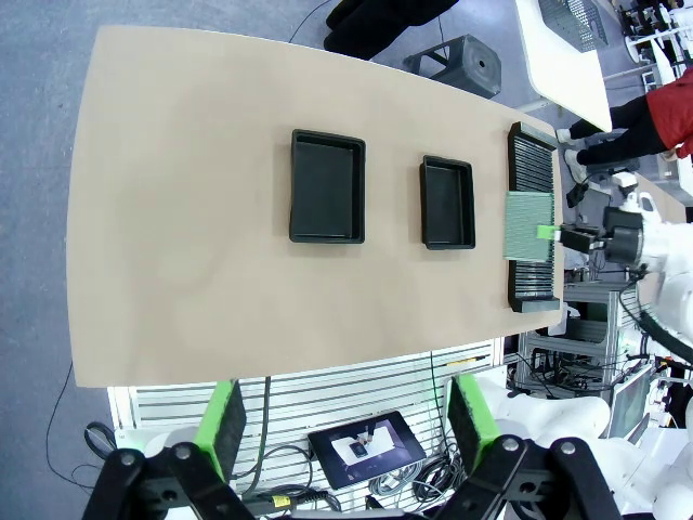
### How long is the tray seen at (x=328, y=163) in reality, in cm?
18.8 cm

### How far is the tray seen at (x=328, y=163) from where the picture was taken, in cm?
68.0 cm

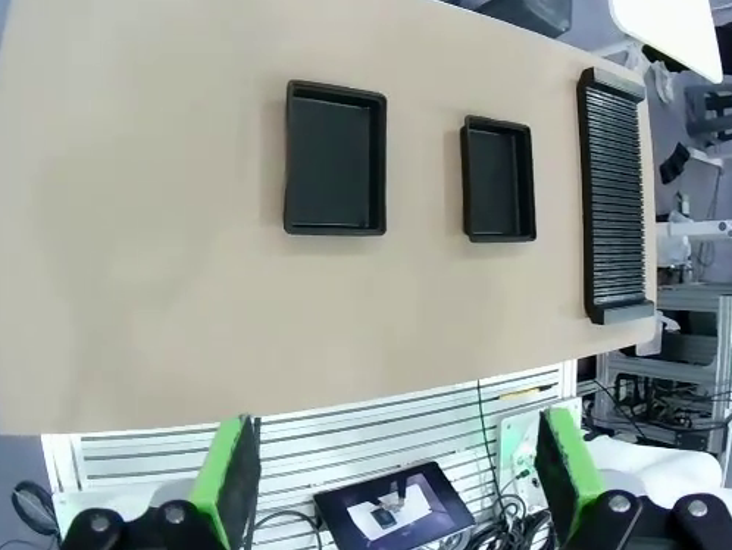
### How far is the tray seen at (x=335, y=124) from where the picture was taken, in cm?
67.6 cm

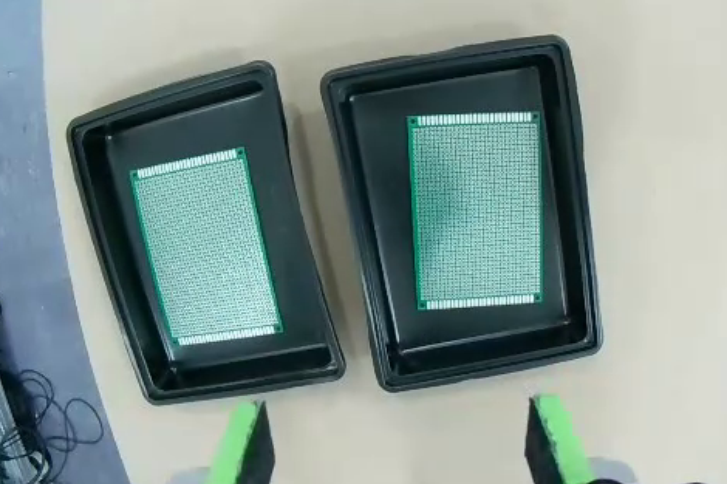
### How far is the inner ESD tray seen at (x=424, y=347) from where the picture was taken, in cm?
35.2 cm

